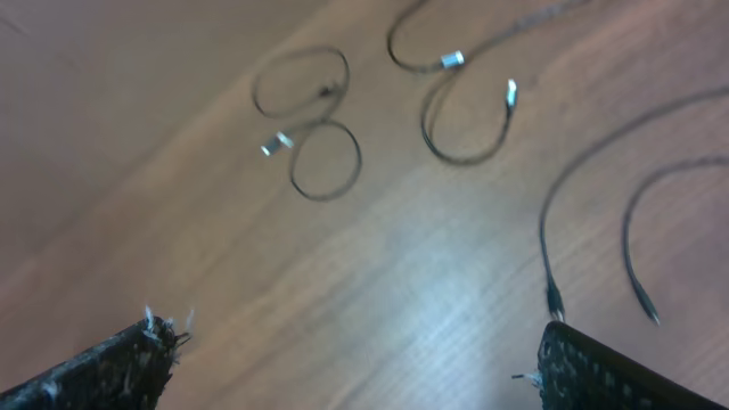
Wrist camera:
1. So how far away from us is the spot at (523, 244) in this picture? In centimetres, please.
42.1 cm
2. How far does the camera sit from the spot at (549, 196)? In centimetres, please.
42.6 cm
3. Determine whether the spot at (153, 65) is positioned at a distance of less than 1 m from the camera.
yes
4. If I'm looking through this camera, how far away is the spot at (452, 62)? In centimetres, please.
52.4 cm
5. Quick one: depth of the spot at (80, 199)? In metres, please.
0.685 m
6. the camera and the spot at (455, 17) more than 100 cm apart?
no
